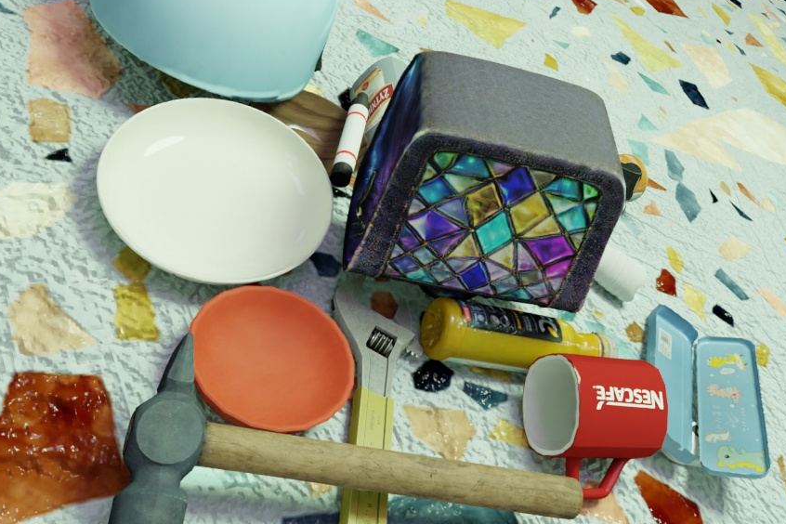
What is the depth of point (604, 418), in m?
0.68
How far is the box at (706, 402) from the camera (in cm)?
84.5
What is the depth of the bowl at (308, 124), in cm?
81.0
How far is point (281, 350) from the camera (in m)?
0.60
